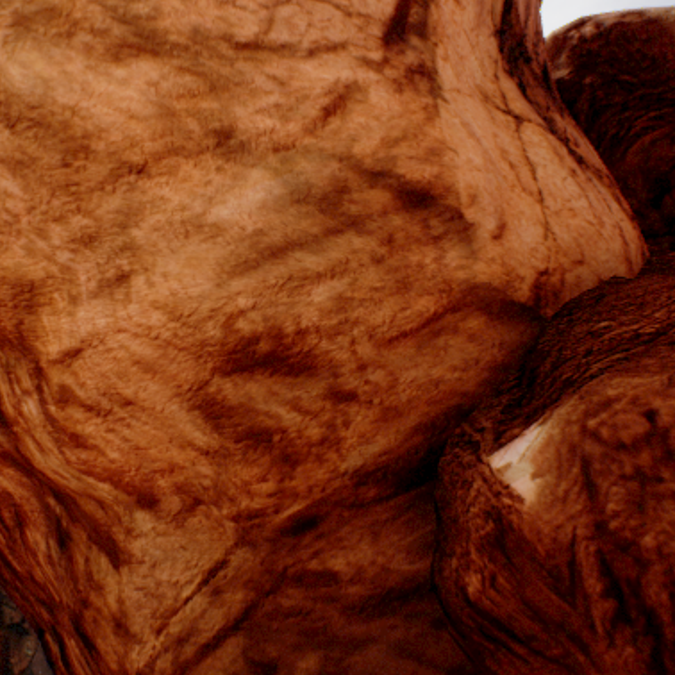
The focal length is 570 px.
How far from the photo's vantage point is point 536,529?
6887 millimetres

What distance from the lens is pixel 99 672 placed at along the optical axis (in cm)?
902

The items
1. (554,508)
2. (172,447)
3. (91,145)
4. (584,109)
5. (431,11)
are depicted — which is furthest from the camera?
(584,109)

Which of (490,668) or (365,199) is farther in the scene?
(490,668)

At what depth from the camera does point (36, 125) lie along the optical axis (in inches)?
228

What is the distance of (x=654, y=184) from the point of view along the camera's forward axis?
65.1ft

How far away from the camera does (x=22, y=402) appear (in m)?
7.19

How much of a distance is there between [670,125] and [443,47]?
14668 mm

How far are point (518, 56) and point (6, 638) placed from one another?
17.3 m

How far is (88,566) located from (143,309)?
14.1 ft

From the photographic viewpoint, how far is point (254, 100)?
6693mm

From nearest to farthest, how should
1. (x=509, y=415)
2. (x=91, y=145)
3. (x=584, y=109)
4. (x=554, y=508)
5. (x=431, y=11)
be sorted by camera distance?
(x=91, y=145)
(x=554, y=508)
(x=509, y=415)
(x=431, y=11)
(x=584, y=109)

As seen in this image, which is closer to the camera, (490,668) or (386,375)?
(386,375)

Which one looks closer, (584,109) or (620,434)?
(620,434)

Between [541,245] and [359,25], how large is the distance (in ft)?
13.2

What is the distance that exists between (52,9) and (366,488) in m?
6.98

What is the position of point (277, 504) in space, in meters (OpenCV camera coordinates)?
(-0.86, 2.23, 7.72)

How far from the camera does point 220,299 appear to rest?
253 inches

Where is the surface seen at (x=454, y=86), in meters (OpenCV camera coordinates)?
(1.62, -3.66, 8.56)

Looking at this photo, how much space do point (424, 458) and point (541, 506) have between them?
181 cm

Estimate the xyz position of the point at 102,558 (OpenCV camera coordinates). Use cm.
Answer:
(-345, 321, 799)

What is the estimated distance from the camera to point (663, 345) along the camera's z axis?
7009mm

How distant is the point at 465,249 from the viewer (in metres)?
7.85
